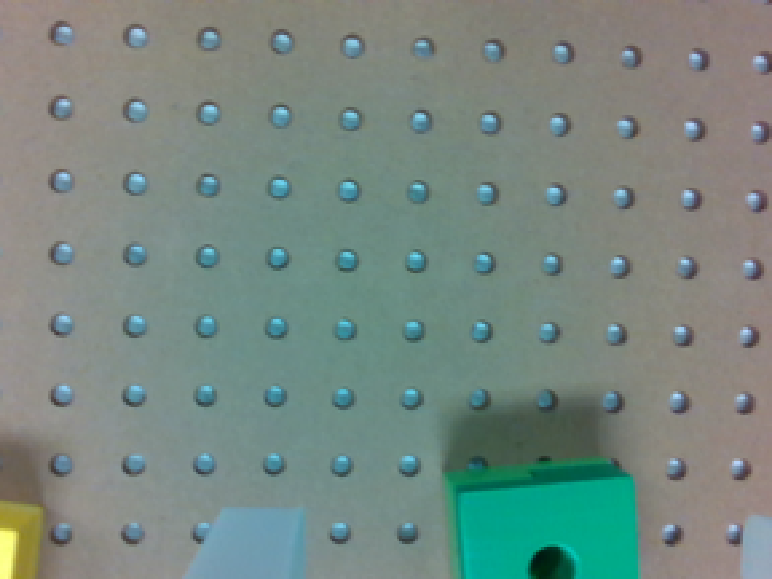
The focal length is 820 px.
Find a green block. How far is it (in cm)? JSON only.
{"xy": [545, 532], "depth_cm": 28.0}
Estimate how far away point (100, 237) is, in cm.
29.3
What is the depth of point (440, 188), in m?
0.300
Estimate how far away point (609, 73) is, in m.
0.301
